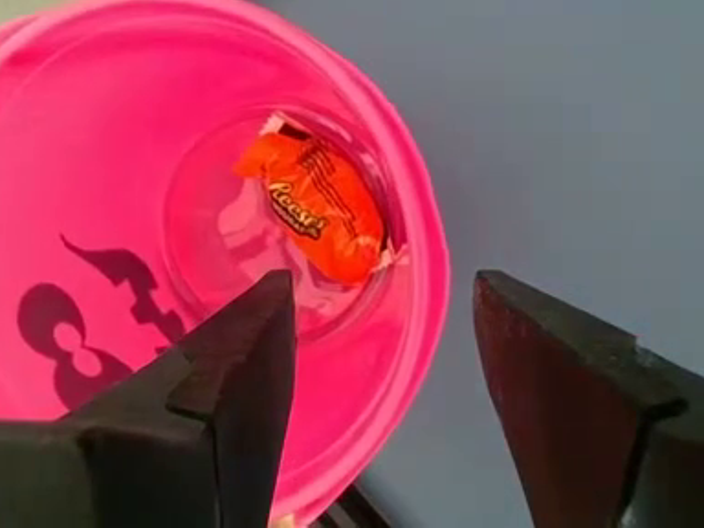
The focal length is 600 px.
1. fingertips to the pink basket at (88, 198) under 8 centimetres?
no
